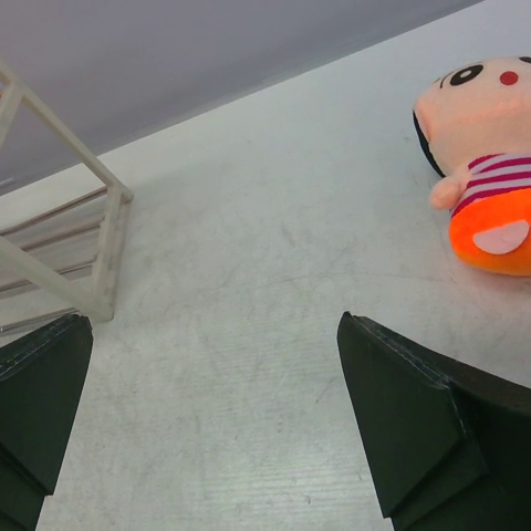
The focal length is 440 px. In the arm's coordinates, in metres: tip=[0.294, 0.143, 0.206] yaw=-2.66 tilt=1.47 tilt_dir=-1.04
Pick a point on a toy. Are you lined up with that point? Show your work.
Toy: pixel (493, 118)
Going straight down, the gripper lands at: (352, 440)
Error right in the picture ≈ 0.144 m
Error up in the picture ≈ 0.175 m
Picture right, in the arm's axes = (cos(yaw), sin(yaw)) = (cos(-2.66), sin(-2.66)) = (-0.886, -0.463)
Picture up, in the arm's axes = (-sin(yaw), cos(yaw)) = (0.463, -0.886)
Move = error right * picture right + error up * picture up = 0.144 * (-0.886, -0.463) + 0.175 * (0.463, -0.886) = (-0.047, -0.222) m
New position = tip + move = (0.294, 0.143) + (-0.047, -0.222) = (0.247, -0.079) m
Distance to move = sqrt((-0.047)^2 + (-0.222)^2) = 0.227 m
Lined up (within 0.02 m)? 0.227 >= 0.02, so no
